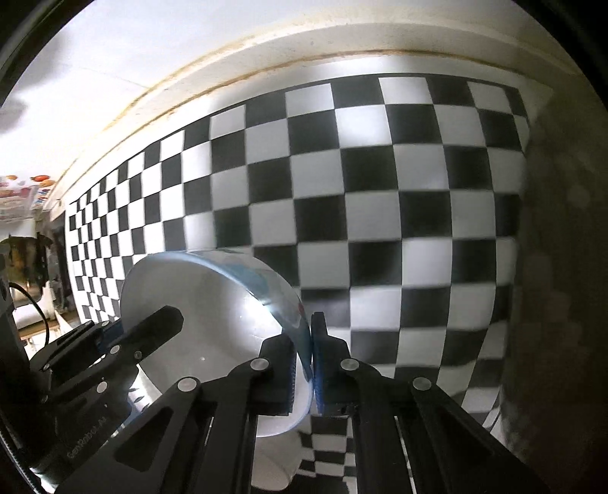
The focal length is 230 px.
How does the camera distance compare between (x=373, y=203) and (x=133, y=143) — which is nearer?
(x=373, y=203)

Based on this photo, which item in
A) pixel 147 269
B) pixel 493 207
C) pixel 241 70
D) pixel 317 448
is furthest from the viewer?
pixel 317 448

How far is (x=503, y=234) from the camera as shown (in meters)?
0.156

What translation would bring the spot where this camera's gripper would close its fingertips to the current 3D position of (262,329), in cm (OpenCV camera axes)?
(-3.0, 1.5, 3.1)

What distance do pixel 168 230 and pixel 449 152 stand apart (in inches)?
13.06

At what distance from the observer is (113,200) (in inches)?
12.43

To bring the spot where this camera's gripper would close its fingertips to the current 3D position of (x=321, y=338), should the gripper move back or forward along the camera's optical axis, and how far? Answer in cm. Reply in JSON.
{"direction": "back", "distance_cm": 2.8}

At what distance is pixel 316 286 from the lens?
0.220 metres

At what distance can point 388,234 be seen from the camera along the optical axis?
0.632 ft

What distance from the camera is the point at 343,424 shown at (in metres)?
0.236

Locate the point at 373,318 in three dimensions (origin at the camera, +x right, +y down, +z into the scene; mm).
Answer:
(66, 57, 207)

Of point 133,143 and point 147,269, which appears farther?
point 133,143

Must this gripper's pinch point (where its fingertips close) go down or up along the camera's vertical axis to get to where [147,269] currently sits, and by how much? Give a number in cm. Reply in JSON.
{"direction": "up", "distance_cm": 2.9}

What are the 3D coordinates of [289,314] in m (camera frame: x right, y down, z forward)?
(-0.006, 0.026, 0.105)

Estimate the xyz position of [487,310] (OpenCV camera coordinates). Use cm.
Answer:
(17.8, 5.1, 17.0)

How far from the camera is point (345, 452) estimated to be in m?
0.244

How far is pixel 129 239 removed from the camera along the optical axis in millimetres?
308

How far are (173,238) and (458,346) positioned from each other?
354 millimetres

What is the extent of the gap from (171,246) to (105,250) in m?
0.235

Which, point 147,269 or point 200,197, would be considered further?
point 200,197

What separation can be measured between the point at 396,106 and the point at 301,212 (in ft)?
0.452

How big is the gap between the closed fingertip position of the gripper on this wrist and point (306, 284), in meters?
0.094

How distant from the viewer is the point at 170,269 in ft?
0.446

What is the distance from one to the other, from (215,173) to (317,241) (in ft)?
0.452

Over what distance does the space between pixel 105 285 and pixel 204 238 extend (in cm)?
34.5

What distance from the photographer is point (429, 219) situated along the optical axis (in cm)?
18.0

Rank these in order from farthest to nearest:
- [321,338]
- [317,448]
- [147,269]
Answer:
[317,448] > [147,269] > [321,338]
